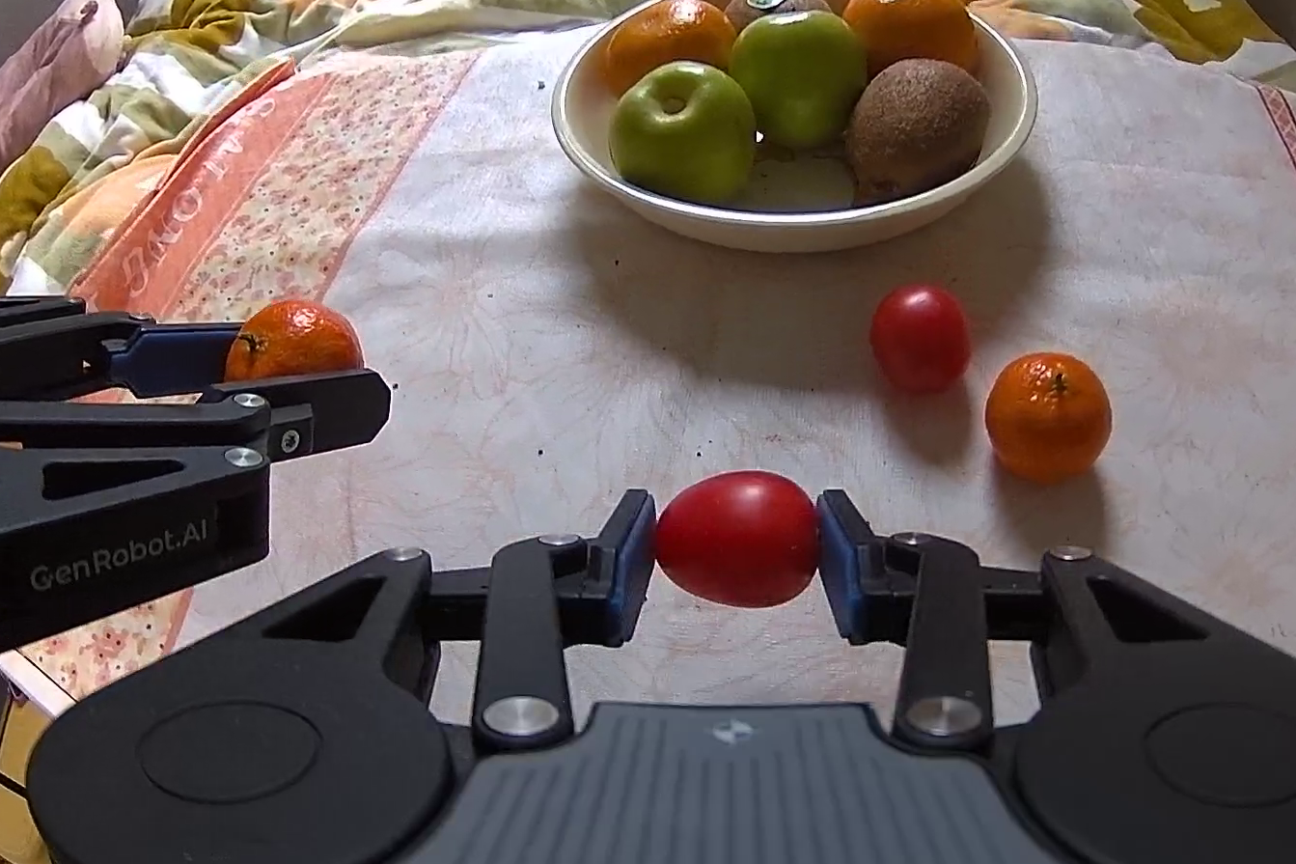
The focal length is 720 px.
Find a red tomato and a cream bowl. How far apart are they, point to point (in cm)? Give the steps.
Red tomato: at (736, 538), depth ≈ 12.6 cm
Cream bowl: at (1009, 130), depth ≈ 25.5 cm
Difference across the image ≈ 15.8 cm
Depth difference = 25.5 − 12.6 = 12.9 cm
Distance = √(difference across the image² + depth difference²) = √(15.8² + 12.9²) = 20.4 cm
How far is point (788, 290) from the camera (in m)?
0.25
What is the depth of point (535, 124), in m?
0.33
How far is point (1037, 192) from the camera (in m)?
0.27
